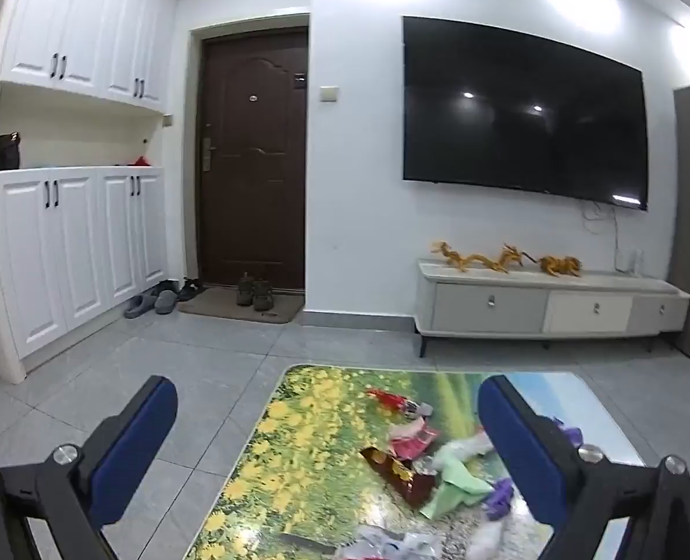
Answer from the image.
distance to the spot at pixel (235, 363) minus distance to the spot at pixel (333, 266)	-0.36 meters
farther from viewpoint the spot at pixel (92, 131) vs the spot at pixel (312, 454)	the spot at pixel (92, 131)
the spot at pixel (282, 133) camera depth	2.33 meters
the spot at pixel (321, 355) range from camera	1.69 meters
